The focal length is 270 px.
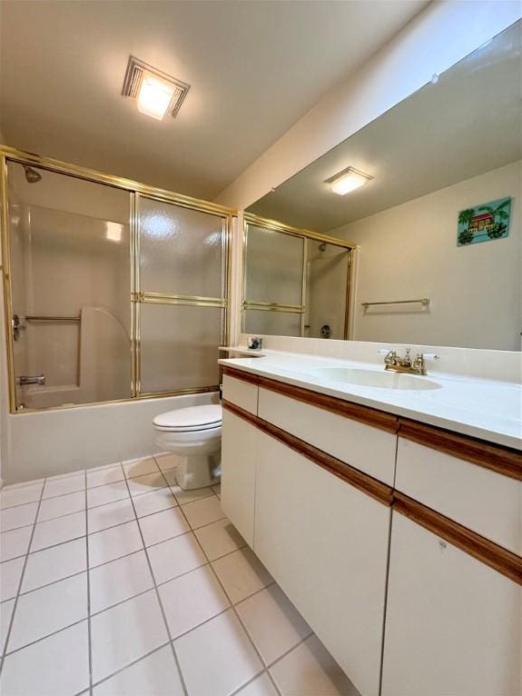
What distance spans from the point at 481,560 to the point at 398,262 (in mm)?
1101

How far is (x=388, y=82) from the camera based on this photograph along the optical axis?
3.84 ft

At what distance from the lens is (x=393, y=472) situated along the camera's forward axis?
21.7 inches

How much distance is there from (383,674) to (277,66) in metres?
2.18

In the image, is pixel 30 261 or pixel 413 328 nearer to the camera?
pixel 413 328

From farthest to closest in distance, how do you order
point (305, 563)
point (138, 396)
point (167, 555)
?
point (138, 396), point (167, 555), point (305, 563)

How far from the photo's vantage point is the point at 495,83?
0.89m

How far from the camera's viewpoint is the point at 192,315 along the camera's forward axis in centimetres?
234

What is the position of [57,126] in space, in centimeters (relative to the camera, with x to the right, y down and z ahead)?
(-130, -141, 170)

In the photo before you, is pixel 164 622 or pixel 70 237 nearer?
pixel 164 622

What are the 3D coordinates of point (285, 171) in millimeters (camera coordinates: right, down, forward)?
(162, -1161, 1757)

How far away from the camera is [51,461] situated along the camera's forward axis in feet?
5.55

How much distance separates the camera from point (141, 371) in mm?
2102

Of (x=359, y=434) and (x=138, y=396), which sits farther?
(x=138, y=396)

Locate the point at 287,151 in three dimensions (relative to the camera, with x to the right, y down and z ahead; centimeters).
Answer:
(17, -127, 173)

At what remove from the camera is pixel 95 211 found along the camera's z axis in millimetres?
2320

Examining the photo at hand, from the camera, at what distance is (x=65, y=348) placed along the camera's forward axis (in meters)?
2.31

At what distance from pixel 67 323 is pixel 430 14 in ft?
9.39

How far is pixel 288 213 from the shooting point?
183 cm

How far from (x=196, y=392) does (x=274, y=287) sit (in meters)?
1.10

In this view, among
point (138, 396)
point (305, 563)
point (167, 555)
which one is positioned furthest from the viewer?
point (138, 396)

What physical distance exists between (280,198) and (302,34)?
0.76 m

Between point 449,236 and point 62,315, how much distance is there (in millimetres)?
2736
